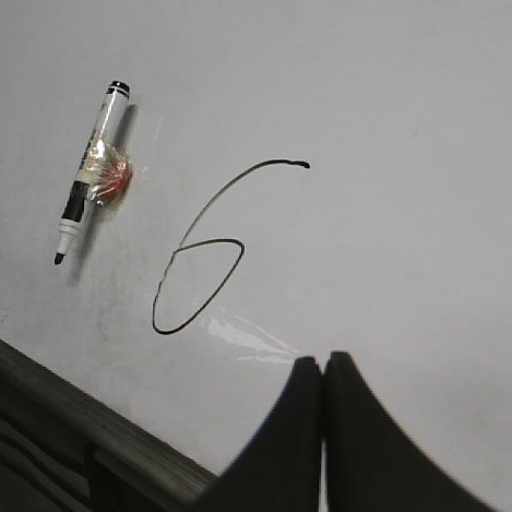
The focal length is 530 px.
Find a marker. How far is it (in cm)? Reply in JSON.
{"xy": [74, 215], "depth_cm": 37.1}
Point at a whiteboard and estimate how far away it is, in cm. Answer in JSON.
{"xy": [485, 266], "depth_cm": 24.9}
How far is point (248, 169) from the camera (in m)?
0.340
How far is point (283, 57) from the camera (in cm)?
35.9
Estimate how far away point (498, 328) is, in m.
0.237
